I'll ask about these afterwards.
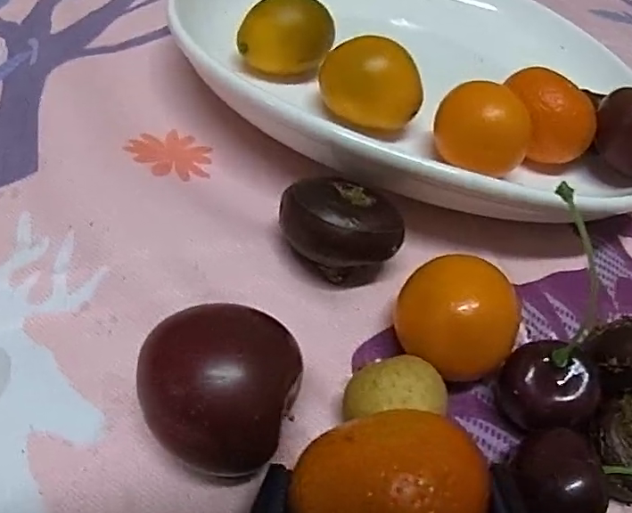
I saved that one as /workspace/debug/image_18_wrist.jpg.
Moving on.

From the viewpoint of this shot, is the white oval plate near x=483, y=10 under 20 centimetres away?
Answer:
no
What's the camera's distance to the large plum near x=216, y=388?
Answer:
10.7 centimetres
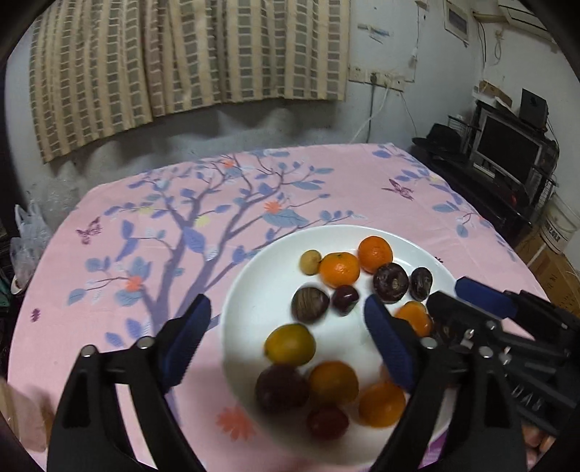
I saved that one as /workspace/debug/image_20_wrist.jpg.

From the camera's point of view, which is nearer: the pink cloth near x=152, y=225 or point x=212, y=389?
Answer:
point x=212, y=389
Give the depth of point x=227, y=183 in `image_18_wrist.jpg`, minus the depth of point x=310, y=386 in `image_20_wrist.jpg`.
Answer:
5.4 centimetres
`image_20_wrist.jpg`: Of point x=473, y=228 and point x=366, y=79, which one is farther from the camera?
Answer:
point x=366, y=79
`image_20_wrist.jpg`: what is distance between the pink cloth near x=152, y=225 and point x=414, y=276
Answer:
37.0 centimetres
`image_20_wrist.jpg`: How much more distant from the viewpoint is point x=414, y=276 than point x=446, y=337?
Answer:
5.9 centimetres
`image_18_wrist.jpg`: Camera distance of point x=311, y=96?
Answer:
22.7 centimetres
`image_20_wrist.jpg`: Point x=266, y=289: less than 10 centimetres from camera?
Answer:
no
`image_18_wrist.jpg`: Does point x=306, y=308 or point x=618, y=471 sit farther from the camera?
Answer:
point x=306, y=308
